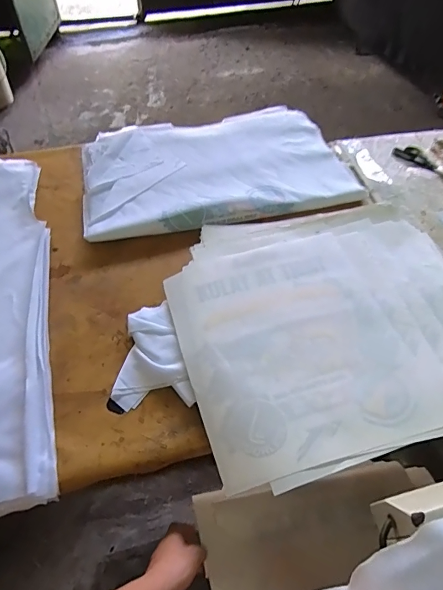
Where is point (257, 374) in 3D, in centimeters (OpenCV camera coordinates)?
(5.0, 11.0, 55.6)

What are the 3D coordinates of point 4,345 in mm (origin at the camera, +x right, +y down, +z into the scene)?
(-334, 78, 619)

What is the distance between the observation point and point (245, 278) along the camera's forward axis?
0.66 metres

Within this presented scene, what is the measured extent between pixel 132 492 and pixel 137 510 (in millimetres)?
51

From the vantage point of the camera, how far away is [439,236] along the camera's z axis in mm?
851

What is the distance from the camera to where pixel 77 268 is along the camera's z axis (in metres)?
0.73

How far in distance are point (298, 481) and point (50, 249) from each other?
1.882ft

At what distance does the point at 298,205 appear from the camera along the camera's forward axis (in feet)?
2.59

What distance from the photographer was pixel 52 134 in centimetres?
232.9

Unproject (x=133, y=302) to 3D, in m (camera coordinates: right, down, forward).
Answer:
(-0.149, 0.013, 0.684)

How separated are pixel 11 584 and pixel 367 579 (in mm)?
1065

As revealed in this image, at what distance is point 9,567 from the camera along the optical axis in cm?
104.7

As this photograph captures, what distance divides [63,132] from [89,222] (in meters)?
1.92

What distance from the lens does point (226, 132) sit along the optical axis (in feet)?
3.09

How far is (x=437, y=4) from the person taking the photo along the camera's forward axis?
2.08 m

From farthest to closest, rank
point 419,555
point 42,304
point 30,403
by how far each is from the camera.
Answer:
point 42,304 > point 30,403 > point 419,555

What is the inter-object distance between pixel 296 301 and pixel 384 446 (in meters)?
0.23

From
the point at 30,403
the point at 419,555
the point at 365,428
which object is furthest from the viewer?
the point at 30,403

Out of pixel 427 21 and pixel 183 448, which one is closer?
pixel 183 448

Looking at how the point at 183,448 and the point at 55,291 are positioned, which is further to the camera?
the point at 55,291

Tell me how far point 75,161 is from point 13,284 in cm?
35.1

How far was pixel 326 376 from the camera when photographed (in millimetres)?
552

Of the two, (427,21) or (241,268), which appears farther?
(427,21)
